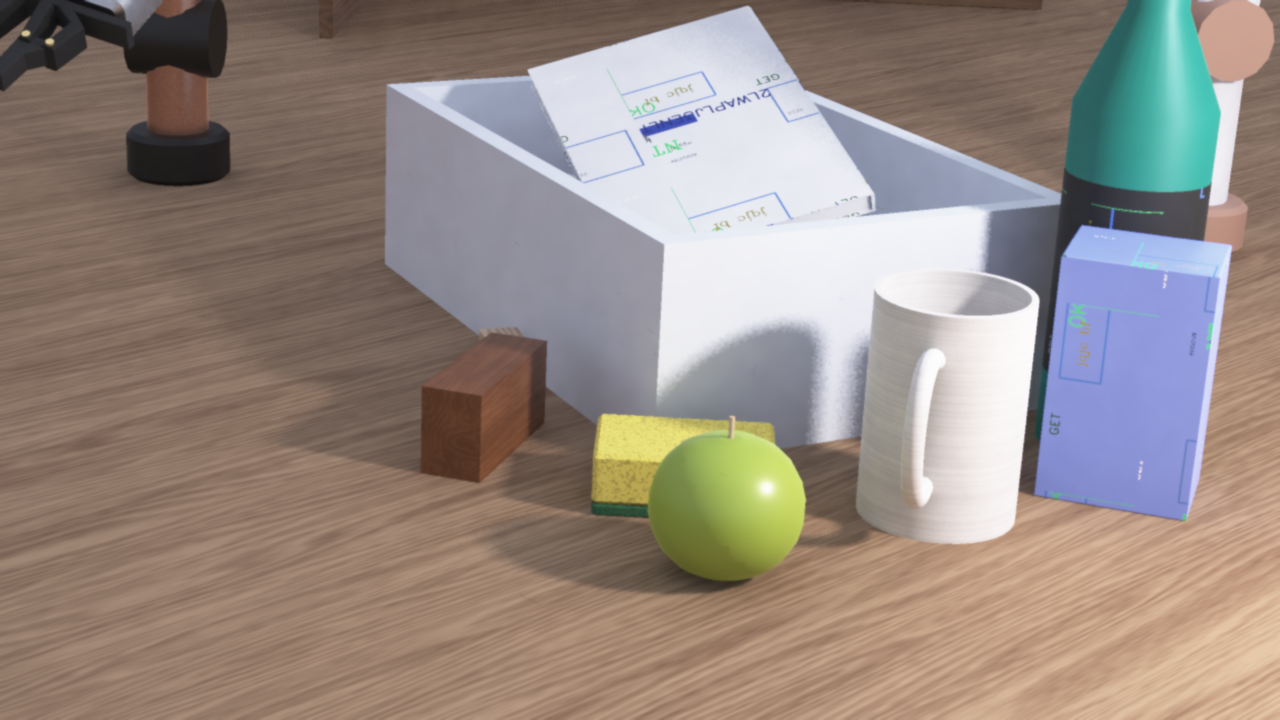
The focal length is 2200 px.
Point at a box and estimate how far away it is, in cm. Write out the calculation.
Location: (1131, 371)
Edge pixels: (1110, 508), (1149, 234)
Apparent span = sqrt((1149 - 1110)^2 + (508 - 234)^2) = 277 px
Real span ≈ 13.9 cm
Distance from the camera = focal length * real span / apparent span = 2200 * 13.9 / 277 = 110.4 cm
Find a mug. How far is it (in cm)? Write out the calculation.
Location: (945, 404)
Edge pixels: (934, 542), (958, 269)
Apparent span = sqrt((958 - 934)^2 + (542 - 269)^2) = 274 px
Real span ≈ 13.8 cm
Distance from the camera = focal length * real span / apparent span = 2200 * 13.8 / 274 = 110.8 cm
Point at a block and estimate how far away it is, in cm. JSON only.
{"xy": [483, 407], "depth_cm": 109.4}
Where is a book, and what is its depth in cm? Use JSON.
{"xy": [700, 130], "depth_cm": 129.4}
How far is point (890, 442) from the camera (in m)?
1.057
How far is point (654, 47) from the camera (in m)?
1.365
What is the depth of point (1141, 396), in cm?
108.8
